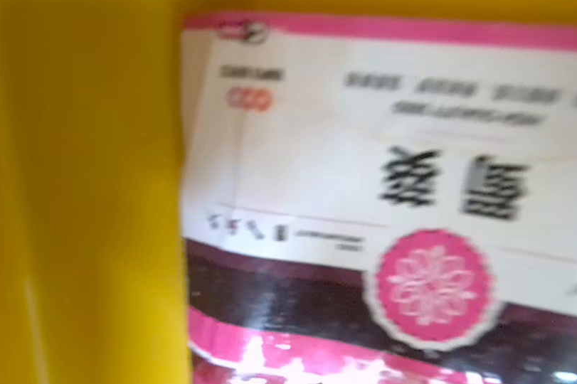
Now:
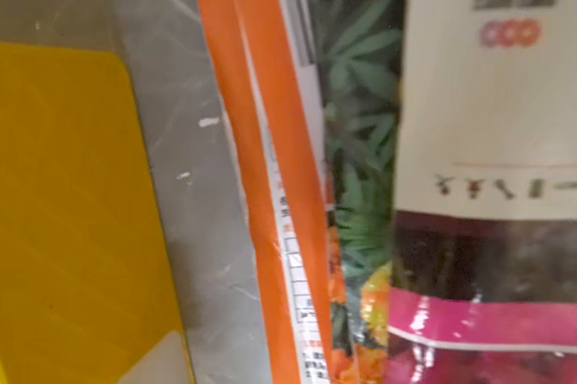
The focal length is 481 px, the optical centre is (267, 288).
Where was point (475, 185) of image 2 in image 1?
moved
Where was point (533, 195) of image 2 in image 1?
moved
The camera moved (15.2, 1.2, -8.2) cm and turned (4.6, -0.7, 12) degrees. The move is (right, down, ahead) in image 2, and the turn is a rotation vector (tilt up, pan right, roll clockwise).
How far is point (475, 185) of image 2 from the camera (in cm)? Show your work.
Same point in image 1: it moved, so can't triangulate
Depth by eye: about 9.7 cm
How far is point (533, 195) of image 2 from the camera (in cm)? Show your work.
Same point in image 1: it moved, so can't triangulate
Depth by eye: about 9.5 cm
